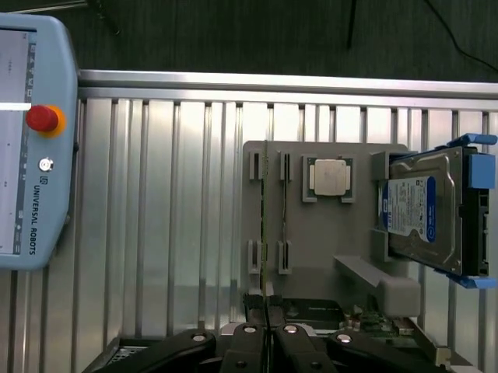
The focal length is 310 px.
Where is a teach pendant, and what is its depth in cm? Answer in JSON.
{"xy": [31, 140], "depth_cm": 34.6}
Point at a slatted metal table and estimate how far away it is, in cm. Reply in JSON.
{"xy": [156, 218], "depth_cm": 38.4}
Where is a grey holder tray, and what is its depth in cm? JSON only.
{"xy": [311, 257], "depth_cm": 37.9}
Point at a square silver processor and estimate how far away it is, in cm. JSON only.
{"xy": [328, 177], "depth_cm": 36.8}
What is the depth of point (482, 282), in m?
0.224
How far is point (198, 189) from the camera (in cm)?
38.7
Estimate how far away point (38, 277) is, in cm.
38.1
